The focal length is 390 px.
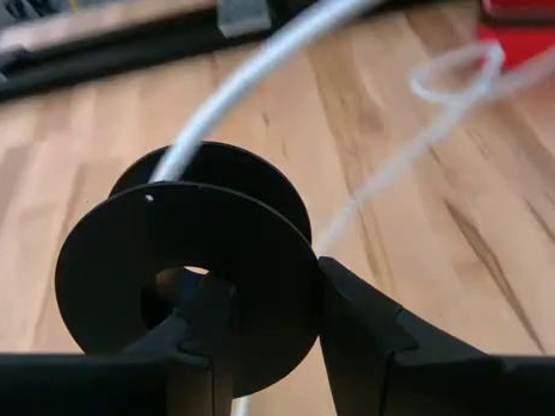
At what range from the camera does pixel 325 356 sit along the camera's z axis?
93 mm

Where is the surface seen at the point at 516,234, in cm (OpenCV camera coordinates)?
(14.0, 1.6, 24.0)

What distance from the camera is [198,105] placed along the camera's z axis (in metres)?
0.353

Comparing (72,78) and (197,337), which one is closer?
(197,337)

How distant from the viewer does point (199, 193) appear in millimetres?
86

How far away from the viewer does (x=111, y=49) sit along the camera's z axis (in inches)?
16.34

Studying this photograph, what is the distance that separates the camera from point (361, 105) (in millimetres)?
323

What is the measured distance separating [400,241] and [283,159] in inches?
4.19

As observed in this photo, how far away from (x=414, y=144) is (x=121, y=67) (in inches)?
11.94

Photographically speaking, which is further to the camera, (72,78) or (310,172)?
(72,78)

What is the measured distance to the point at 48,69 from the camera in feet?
1.308

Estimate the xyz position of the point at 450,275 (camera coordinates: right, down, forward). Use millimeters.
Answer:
(98, 39, 229)

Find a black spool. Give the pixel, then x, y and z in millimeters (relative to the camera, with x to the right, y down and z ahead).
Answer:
(187, 279), at (-24, 19, 101)

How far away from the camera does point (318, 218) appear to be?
263 mm

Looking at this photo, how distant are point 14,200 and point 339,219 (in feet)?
0.892

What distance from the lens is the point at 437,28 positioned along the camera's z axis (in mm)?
370

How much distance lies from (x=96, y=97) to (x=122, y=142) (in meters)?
0.088

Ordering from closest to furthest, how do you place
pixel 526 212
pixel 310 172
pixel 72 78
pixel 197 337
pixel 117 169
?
1. pixel 197 337
2. pixel 526 212
3. pixel 310 172
4. pixel 117 169
5. pixel 72 78
